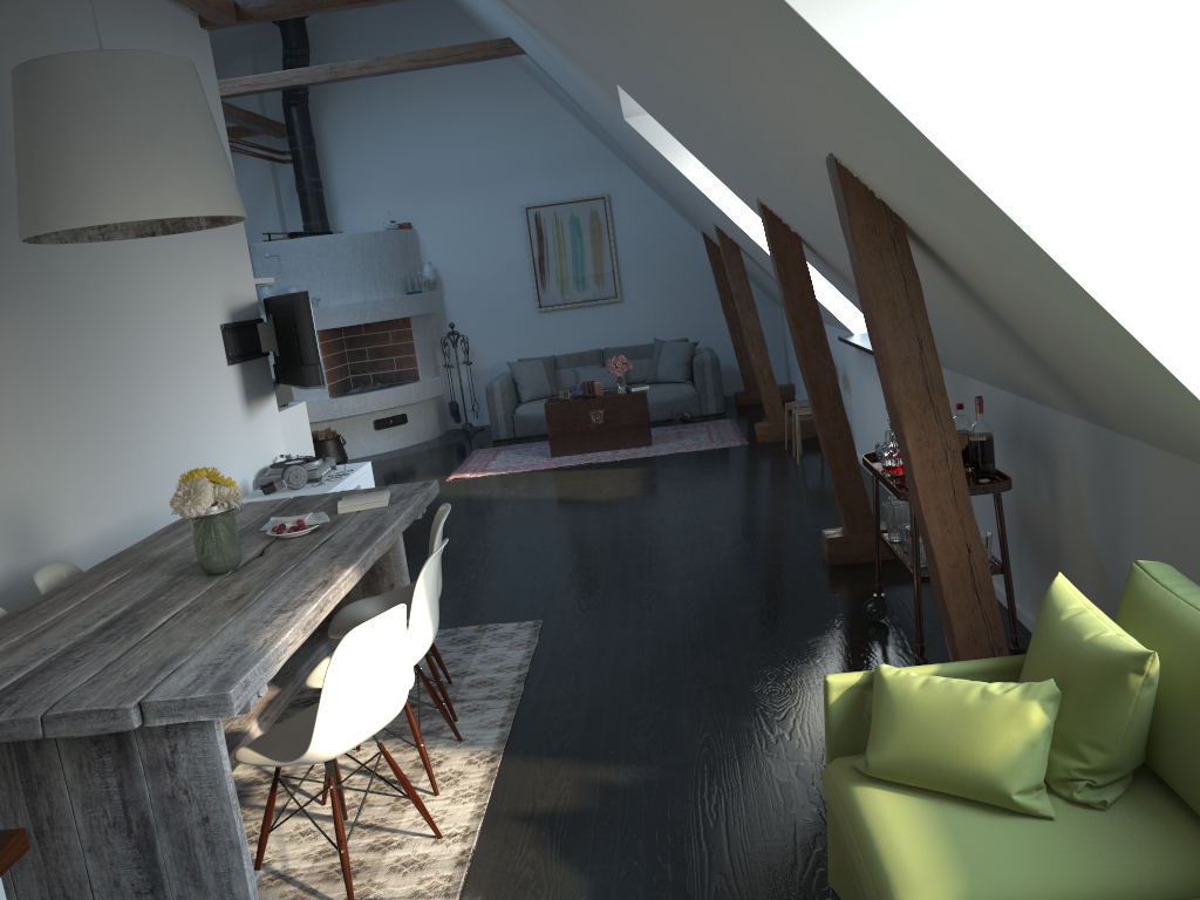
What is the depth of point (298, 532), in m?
4.003
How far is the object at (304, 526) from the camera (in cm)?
401.5
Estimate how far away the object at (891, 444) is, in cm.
396.8
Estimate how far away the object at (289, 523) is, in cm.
421.6
